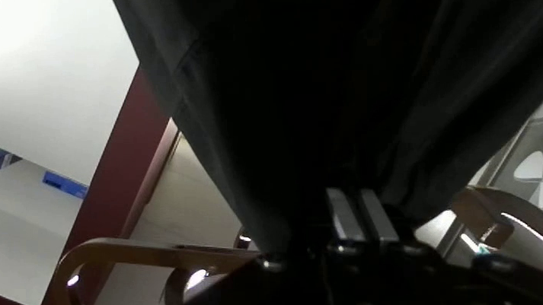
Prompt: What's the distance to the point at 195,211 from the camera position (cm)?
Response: 337.2

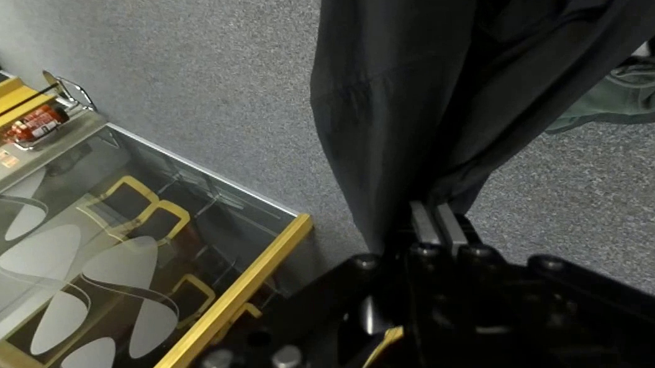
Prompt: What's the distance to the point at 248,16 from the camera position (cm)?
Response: 199.1

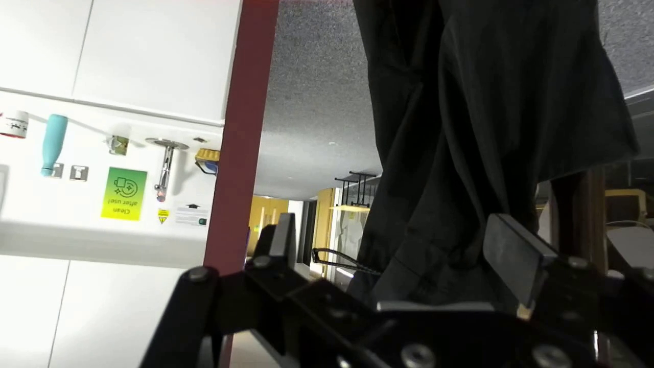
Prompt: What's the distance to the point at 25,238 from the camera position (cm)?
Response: 185.7

